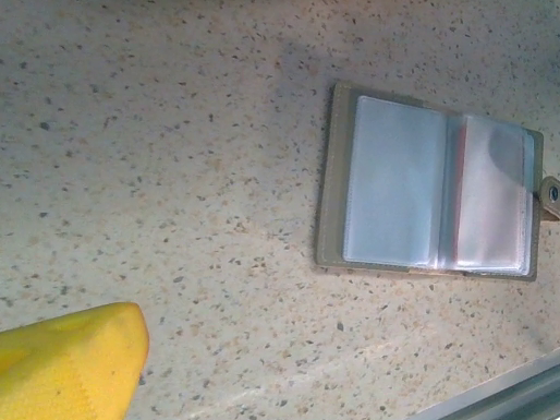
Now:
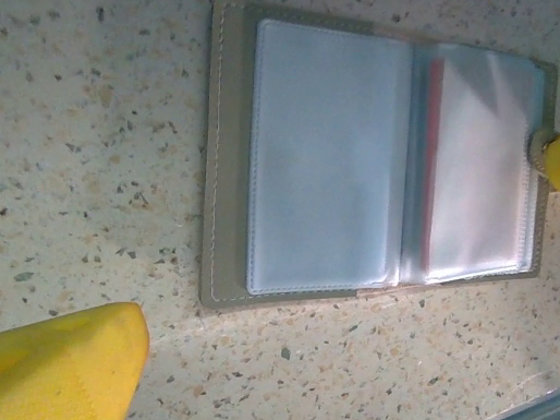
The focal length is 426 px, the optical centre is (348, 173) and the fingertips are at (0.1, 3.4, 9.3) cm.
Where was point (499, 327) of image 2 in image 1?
[493, 304]
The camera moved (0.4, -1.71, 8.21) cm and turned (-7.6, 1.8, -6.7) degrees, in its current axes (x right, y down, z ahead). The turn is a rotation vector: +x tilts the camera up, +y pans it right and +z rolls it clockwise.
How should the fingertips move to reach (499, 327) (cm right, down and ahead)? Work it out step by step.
Match in image 1: (493, 304)
Lens distortion: small
Corrected for the turn = (493, 304) rotated by (7.6, -1.8, 6.7) degrees = (461, 258)
Shift in y = 258 − 327 = -69 px
Pixels from centre = 258 − 173 = 85 px
Depth = (focal length × move down − pixels from centre × move ahead) ÷ shift = (426 × (-1.71) − 85 × 8.21) ÷ (-69) = (-728.46 − 697.85) ÷ (-69) = -1426.31 ÷ (-69) = 20.7 cm
Right of the camera = (x − centre x) × depth ÷ focal length = (499 − 348) × 20.7 ÷ 426 = 7.3 cm
Down from the camera = (y − centre y) × depth ÷ focal length = (327 − 173) × 20.7 ÷ 426 = 7.5 cm
From the fingertips = (right, down, depth) − fingertips = (7.3, 7.5, 20.7) − (0.1, 3.4, 9.3) = (7.2, 4.1, 11.4) cm
Would closing now pinch that exact spot? no
